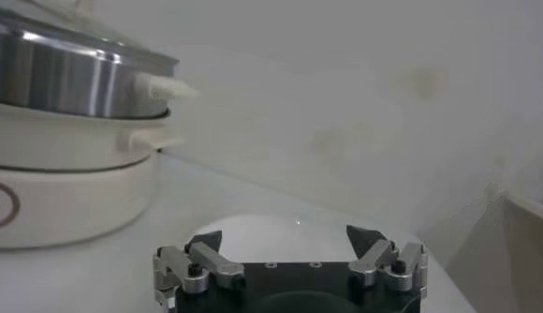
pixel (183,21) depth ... 67.4cm
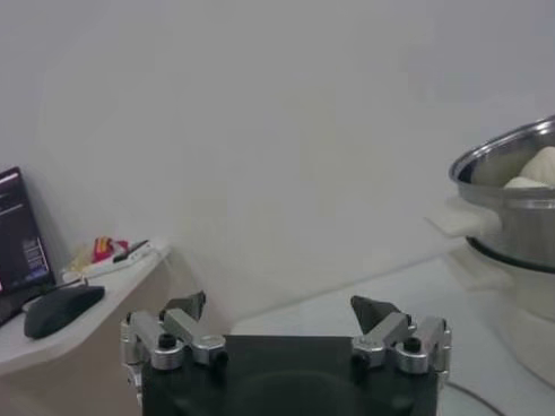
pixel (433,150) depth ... 67.0cm
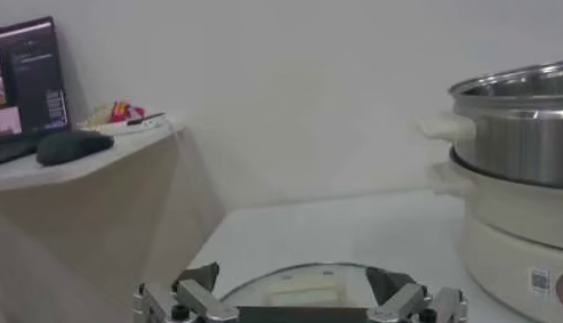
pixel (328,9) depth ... 69.3cm
